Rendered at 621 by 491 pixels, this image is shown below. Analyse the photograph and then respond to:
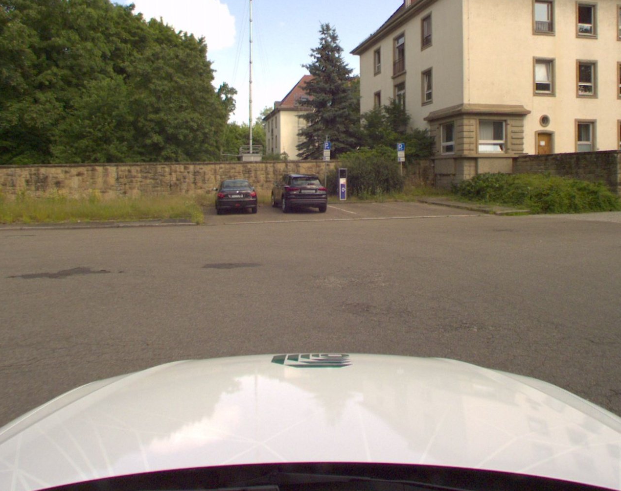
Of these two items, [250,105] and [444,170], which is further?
[250,105]

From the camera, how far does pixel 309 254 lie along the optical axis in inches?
336

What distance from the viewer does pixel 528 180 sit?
20.7 m

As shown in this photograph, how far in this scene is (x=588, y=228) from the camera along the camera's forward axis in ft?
39.3

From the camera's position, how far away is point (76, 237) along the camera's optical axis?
12.3 meters

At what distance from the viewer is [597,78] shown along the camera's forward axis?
27268 mm

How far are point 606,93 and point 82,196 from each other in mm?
29951

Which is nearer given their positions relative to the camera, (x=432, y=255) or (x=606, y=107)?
(x=432, y=255)

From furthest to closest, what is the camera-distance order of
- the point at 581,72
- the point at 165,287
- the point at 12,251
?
the point at 581,72
the point at 12,251
the point at 165,287

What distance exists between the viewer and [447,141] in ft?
91.1

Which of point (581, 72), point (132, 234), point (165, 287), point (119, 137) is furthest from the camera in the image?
point (119, 137)

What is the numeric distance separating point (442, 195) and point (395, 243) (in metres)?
17.4

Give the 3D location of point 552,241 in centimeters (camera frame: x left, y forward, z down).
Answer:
(-508, 1013, -13)

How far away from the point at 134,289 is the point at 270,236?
5.37m

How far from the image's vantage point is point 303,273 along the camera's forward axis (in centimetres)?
708

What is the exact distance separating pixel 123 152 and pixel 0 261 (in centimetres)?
2754

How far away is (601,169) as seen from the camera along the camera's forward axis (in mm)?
21240

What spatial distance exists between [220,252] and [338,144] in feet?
68.7

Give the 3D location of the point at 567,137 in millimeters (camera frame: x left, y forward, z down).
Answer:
(-14957, 27260, -6227)

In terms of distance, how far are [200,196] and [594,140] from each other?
2313cm

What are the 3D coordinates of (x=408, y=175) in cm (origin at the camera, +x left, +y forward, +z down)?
(-595, 2875, -427)

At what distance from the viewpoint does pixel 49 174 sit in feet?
78.3

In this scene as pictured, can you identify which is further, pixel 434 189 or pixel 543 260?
pixel 434 189
